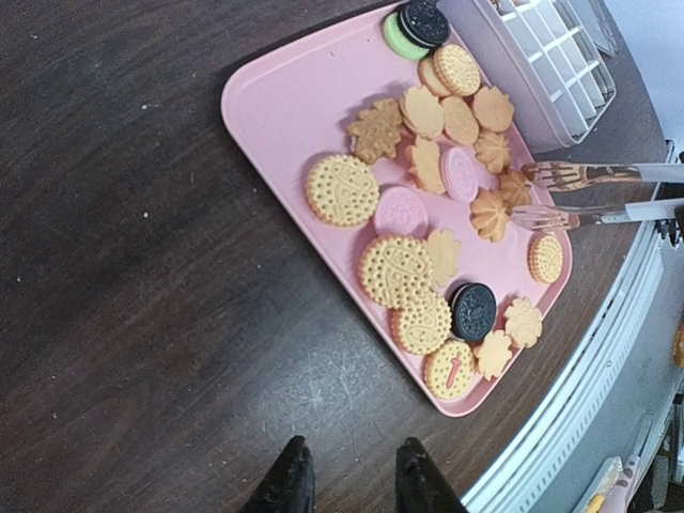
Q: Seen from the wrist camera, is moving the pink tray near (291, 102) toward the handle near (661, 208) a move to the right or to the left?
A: right
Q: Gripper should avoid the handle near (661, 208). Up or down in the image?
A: down
